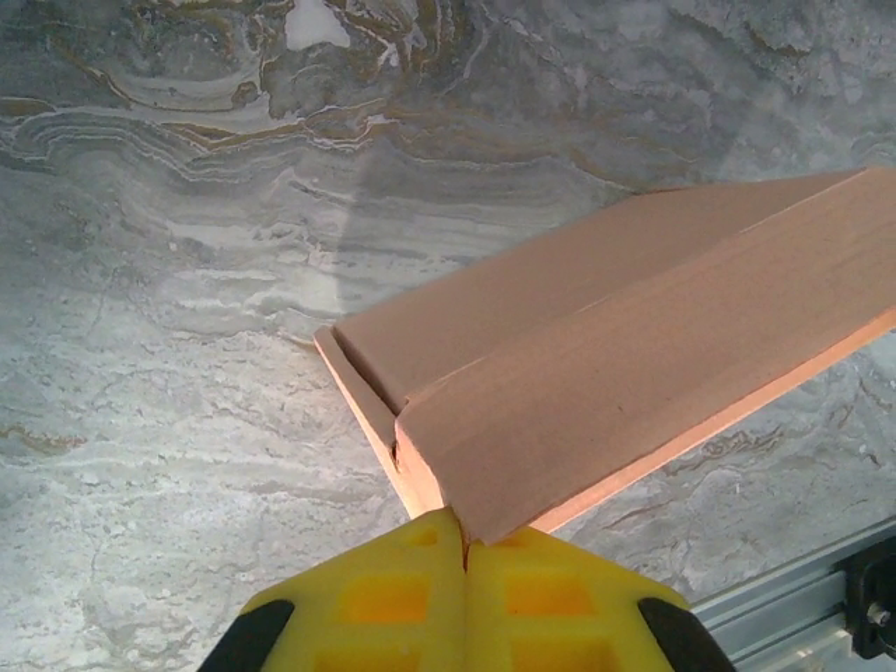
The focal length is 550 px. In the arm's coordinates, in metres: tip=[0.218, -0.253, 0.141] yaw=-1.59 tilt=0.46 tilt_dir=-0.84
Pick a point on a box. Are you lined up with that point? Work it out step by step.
Box: pixel (630, 338)
Going straight down, the gripper lands at: (349, 384)
Error right in the image ≈ 0.037 m
Error up in the image ≈ 0.032 m
Image right, in the arm's axes = (cos(yaw), sin(yaw)) = (cos(-1.59), sin(-1.59)) = (-0.019, -1.000)
Image up, in the arm's axes = (-sin(yaw), cos(yaw)) = (1.000, -0.019)
Move = error right * image right + error up * image up = 0.037 * (-0.019, -1.000) + 0.032 * (1.000, -0.019) = (0.031, -0.038) m
Target = tip + move = (0.218, -0.253) + (0.031, -0.038) = (0.249, -0.291) m
Length of the move = sqrt(0.031^2 + (-0.038)^2) = 0.049 m
Lined up (within 0.02 m)? 0.049 >= 0.02, so no
